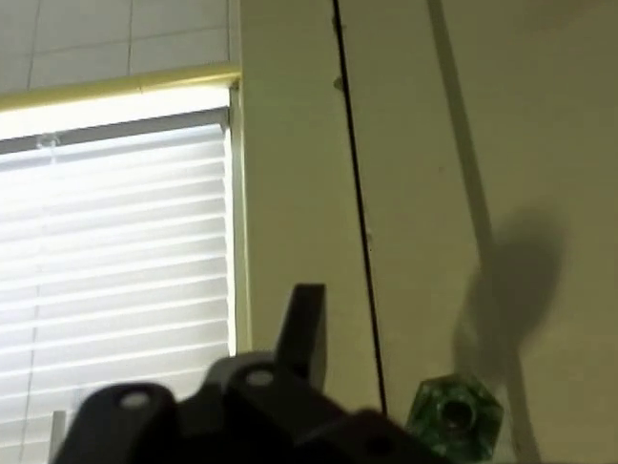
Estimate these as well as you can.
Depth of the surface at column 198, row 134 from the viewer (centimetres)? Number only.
72.8
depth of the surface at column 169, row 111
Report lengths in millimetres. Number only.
765
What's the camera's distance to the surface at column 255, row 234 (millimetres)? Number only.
283
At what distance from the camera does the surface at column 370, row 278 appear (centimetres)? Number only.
27.3
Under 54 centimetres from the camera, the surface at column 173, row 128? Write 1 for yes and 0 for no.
0
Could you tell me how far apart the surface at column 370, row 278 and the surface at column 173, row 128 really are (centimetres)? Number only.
50.8
